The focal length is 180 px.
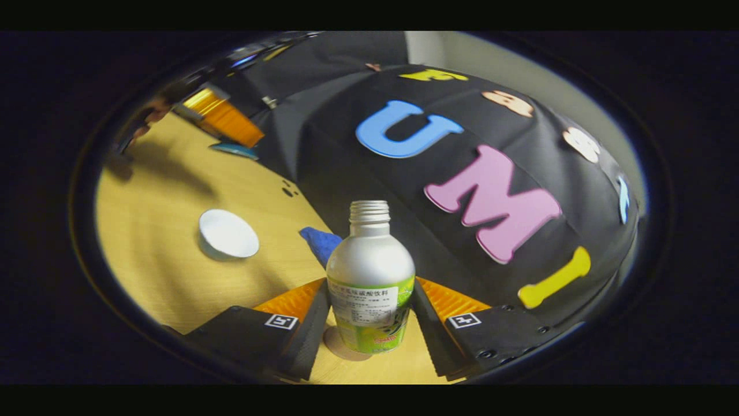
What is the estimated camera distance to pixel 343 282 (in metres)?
0.108

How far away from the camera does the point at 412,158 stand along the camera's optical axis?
1.601 feet

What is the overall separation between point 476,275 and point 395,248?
1.530 feet

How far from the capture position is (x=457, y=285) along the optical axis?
0.450 m

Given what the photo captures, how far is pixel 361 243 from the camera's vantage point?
4.60 inches

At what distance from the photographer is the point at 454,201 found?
454 millimetres

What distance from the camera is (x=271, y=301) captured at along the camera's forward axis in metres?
0.093

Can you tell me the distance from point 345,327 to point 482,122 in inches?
27.62

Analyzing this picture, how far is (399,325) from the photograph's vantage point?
0.113 meters

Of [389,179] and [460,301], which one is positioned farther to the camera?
[389,179]

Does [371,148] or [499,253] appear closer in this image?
[499,253]

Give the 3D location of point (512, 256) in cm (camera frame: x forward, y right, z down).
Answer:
(38.7, 45.0, 12.5)

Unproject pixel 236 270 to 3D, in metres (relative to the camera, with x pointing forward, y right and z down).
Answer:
(0.168, -0.178, 0.074)

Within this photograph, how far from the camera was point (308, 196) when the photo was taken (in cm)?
62.7

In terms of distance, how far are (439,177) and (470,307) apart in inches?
17.99

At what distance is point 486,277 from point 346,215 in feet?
1.688

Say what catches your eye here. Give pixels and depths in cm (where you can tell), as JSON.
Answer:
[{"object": "water bottle", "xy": [370, 277]}, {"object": "open white teacup", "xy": [228, 233]}, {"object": "blue cloth", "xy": [319, 242], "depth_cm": 41.0}, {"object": "round tan coaster", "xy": [338, 345], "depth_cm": 17.1}]

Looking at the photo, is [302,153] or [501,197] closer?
[501,197]
